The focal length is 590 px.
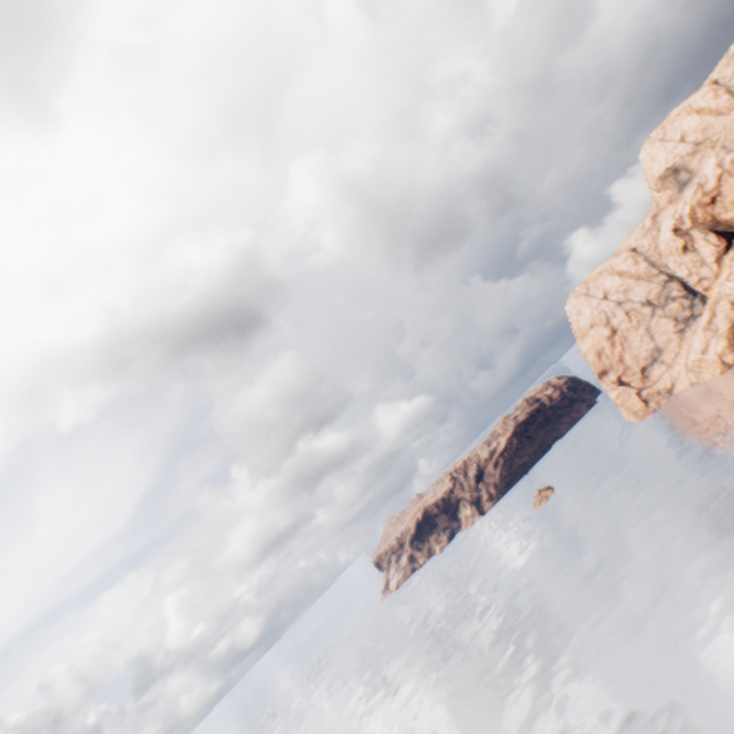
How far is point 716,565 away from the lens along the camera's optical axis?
67.1m

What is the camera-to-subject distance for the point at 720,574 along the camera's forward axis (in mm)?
65309

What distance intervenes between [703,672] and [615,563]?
31.3 meters

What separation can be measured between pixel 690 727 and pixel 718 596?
14460 mm

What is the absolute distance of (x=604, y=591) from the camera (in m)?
83.0

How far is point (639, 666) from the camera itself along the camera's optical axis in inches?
2518

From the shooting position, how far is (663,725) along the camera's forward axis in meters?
54.9

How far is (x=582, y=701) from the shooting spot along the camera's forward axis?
67124mm

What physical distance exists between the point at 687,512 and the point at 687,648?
25.5 meters

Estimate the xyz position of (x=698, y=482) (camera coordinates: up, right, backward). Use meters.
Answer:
(-13.75, 42.16, -86.30)

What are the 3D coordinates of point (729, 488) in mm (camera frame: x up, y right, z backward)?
(-12933, 41443, -77934)

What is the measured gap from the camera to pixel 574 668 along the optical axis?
241ft

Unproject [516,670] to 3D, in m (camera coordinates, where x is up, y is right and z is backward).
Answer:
(-37.74, 17.92, -85.32)

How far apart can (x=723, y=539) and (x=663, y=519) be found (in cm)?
1627

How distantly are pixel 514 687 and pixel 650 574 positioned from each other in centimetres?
2191

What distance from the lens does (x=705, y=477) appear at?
85.8 metres

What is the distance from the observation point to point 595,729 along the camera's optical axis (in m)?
61.8

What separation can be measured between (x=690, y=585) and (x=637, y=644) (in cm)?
807
